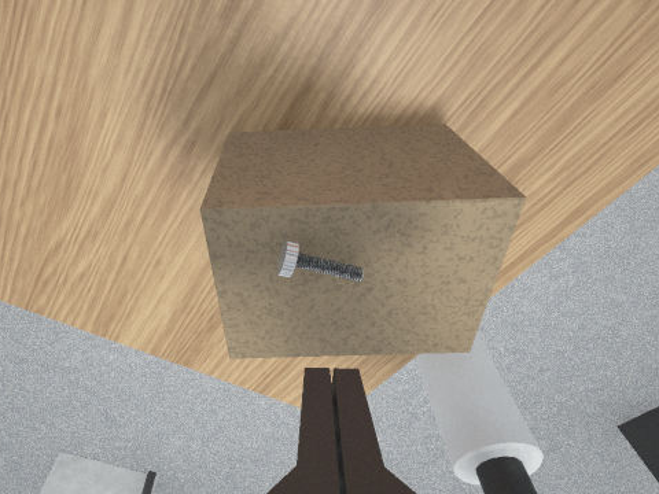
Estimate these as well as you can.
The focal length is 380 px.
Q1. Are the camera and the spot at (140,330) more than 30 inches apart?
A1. no

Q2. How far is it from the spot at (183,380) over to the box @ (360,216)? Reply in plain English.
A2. It comes to 73 inches.

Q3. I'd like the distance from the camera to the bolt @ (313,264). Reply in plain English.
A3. The depth is 6 inches.

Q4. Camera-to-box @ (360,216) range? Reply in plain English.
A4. It's about 6 inches away.

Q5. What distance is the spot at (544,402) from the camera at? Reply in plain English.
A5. 80 inches or so.

